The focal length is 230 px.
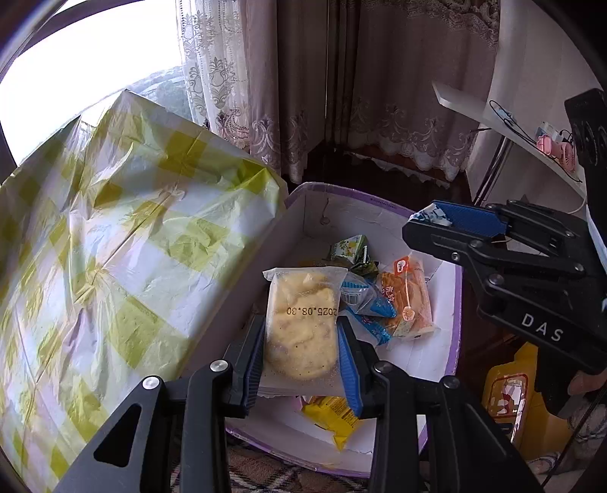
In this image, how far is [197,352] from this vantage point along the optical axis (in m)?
0.211

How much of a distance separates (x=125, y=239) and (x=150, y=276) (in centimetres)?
8.5

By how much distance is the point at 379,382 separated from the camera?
0.071 m

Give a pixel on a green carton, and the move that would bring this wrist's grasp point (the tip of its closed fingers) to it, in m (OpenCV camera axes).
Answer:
(351, 247), offset (0.081, -0.058, 0.224)

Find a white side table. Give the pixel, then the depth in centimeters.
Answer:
(466, 105), 40.4 centimeters

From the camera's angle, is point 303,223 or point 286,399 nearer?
point 286,399

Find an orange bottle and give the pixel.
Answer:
[508,394]

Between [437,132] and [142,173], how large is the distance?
4.830 feet

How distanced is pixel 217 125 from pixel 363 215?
814mm

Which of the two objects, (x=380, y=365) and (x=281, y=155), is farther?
(x=281, y=155)

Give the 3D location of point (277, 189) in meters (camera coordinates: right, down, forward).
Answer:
(-0.026, -0.087, 0.269)

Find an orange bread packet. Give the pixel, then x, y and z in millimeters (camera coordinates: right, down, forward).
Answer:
(410, 300), at (142, 49, 273)

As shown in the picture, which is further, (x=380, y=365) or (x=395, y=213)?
(x=395, y=213)

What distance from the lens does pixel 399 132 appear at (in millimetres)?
1203

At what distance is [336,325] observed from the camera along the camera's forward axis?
111mm

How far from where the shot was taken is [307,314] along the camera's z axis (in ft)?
0.364

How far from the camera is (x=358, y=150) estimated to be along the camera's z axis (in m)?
1.516

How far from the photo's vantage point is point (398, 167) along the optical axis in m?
1.485

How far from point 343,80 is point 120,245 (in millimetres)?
1433

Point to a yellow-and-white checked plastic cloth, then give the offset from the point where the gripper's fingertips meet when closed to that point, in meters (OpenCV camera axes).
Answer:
[114,247], offset (-0.232, -0.053, 0.096)

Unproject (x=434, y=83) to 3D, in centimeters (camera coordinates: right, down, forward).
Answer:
(53.0, -70.0, 59.8)

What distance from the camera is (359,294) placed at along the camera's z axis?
27.6 cm
